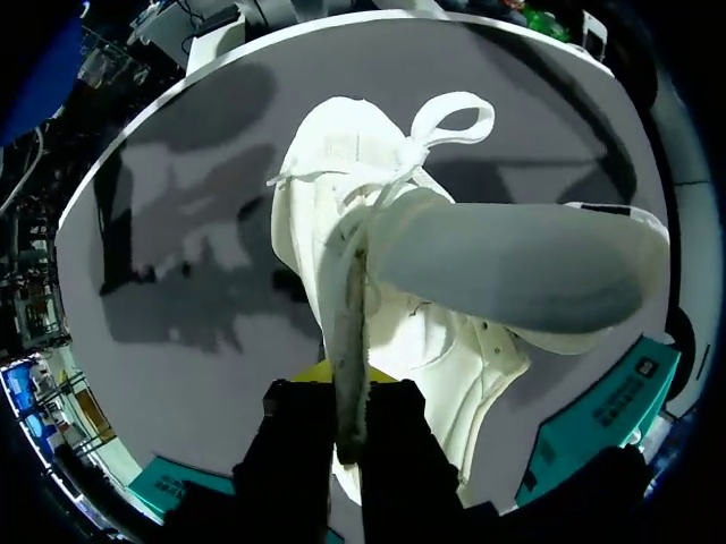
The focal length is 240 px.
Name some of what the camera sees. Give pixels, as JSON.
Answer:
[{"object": "laces", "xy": [448, 113]}, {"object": "tongue", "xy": [511, 266]}]

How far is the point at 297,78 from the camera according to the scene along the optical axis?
0.657 feet

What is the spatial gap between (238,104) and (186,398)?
391 millimetres

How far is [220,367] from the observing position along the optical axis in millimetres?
234

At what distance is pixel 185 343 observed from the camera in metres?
0.234

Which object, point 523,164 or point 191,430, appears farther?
point 191,430

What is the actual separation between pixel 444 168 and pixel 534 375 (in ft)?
0.889

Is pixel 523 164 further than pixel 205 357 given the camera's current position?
No

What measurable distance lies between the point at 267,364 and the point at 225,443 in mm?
188

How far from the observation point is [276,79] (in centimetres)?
20.1

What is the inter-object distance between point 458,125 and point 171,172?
0.336 meters

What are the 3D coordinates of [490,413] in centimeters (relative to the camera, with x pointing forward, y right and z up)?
(22.3, 17.0, -17.8)

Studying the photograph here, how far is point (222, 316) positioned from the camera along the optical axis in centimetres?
22.7

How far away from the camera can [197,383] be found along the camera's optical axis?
0.239 meters

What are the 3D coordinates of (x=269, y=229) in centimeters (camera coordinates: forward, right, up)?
(21.6, -8.0, 3.8)

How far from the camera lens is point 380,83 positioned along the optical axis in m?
0.197

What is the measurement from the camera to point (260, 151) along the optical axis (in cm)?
21.0
